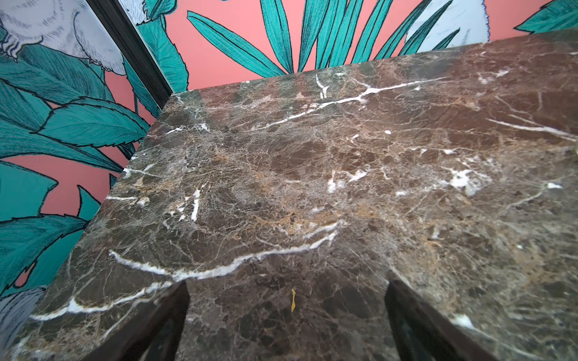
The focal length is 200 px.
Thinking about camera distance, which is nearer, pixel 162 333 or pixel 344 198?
pixel 162 333

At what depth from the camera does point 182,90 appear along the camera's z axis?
43.9 centimetres

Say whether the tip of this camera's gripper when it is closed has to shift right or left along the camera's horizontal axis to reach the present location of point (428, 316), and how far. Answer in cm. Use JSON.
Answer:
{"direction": "right", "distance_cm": 5.0}

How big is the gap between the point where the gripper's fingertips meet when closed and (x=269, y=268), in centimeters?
7.8

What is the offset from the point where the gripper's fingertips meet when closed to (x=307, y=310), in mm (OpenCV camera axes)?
(17, 42, 52)

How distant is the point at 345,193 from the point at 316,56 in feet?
0.95

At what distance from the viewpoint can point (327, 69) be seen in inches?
13.84

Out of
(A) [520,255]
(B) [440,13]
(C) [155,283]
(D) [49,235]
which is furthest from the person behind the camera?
(B) [440,13]

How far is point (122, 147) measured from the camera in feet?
1.13

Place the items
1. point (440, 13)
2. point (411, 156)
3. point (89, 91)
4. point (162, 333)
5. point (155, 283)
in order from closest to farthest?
point (162, 333)
point (155, 283)
point (411, 156)
point (89, 91)
point (440, 13)

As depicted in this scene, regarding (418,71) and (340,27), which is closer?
(418,71)

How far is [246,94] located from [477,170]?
32.0 centimetres

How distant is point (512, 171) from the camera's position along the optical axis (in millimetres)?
182

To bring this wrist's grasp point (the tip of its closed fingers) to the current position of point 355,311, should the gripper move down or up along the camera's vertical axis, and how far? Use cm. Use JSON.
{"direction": "down", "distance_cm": 3.9}

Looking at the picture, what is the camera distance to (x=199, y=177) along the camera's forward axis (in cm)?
24.9

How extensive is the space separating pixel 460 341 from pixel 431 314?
0.39 inches

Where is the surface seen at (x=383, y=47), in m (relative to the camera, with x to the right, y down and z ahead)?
(0.181, -0.217, 0.366)

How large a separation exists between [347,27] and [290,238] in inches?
13.76

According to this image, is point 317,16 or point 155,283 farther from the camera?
point 317,16

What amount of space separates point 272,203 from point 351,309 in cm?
10.8

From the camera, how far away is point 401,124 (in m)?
0.24

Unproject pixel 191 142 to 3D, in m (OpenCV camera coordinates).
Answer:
(-0.134, -0.045, 0.295)

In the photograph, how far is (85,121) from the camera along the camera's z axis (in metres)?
0.29

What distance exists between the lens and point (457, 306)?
133 mm

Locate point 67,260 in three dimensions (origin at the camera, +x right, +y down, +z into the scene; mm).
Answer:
(-225, 83, 210)

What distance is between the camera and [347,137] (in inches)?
9.61

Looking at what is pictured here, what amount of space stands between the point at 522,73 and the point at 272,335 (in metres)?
0.40
